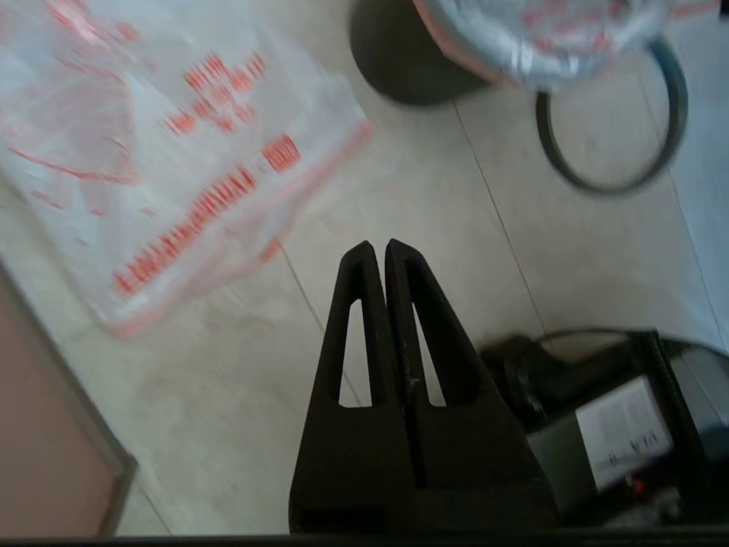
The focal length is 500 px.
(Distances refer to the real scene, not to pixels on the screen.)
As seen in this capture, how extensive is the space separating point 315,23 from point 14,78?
0.366 m

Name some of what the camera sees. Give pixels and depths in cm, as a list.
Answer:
- new bag (140, 129): 55.6 cm

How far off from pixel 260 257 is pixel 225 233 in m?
0.064

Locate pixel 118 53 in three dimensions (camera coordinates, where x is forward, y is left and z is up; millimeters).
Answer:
(539, 273, 244)

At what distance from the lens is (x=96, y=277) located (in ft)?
1.713

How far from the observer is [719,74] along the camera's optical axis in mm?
830

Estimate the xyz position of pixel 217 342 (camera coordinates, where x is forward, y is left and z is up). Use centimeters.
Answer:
(64.8, 19.4, -9.0)

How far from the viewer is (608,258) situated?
0.807m

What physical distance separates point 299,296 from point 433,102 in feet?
1.029

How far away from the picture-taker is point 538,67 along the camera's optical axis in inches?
16.53

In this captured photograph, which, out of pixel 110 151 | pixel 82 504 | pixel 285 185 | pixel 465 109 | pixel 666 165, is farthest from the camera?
pixel 666 165

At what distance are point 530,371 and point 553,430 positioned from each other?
0.090 meters

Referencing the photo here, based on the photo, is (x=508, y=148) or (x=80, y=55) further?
(x=508, y=148)

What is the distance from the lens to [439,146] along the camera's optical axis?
2.329 feet

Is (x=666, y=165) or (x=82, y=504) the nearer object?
(x=82, y=504)

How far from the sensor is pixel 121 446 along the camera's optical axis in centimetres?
60.4

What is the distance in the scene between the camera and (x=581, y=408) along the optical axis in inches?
19.64

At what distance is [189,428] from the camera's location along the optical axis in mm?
650
